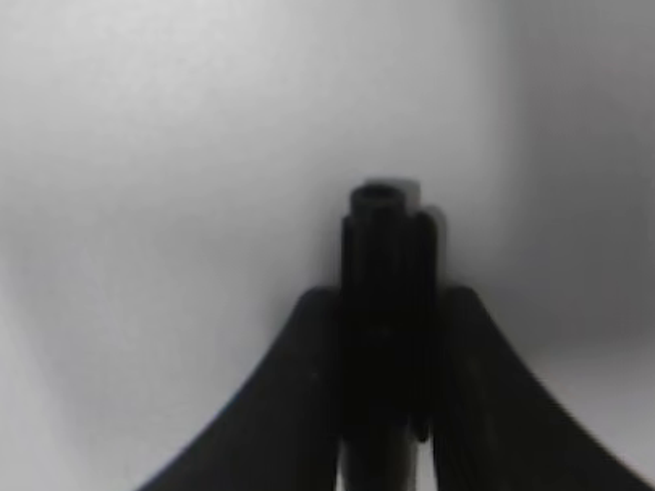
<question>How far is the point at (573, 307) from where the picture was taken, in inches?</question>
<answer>4.4 inches</answer>
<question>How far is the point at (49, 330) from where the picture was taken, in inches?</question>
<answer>4.5 inches</answer>
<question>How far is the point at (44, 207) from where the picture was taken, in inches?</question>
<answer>4.2 inches</answer>
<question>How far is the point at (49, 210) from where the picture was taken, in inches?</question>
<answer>4.2 inches</answer>
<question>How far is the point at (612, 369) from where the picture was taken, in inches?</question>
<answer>4.6 inches</answer>
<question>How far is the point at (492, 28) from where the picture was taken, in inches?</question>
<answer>3.7 inches</answer>
